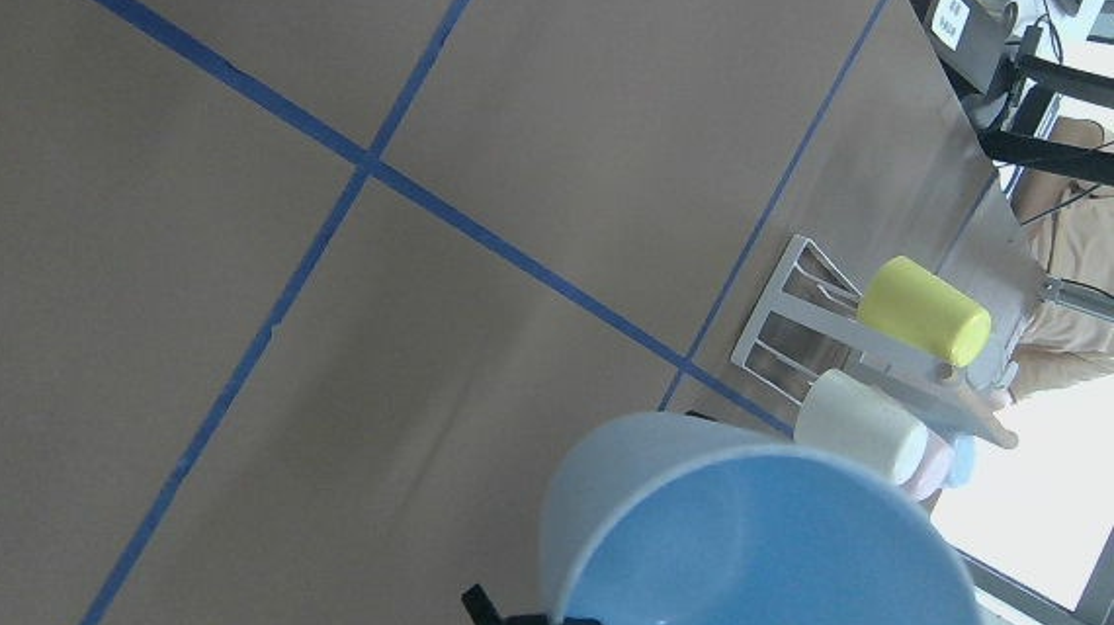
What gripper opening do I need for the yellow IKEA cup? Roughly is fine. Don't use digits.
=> six centimetres
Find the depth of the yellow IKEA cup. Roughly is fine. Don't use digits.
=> seventy-five centimetres
